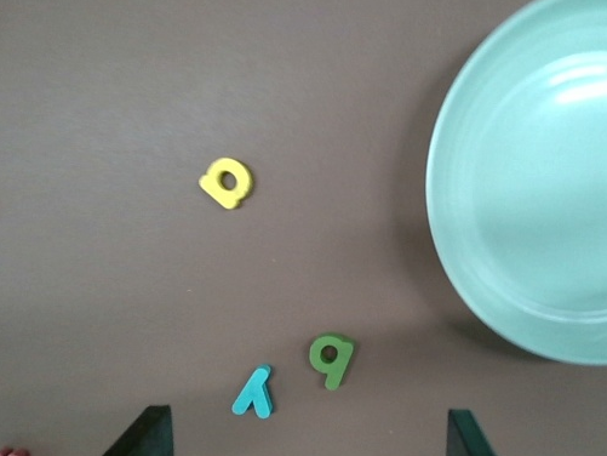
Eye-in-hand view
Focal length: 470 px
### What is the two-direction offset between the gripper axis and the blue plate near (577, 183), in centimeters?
right: 14.3; up: 8.5

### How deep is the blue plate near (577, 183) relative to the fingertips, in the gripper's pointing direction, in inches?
4.3

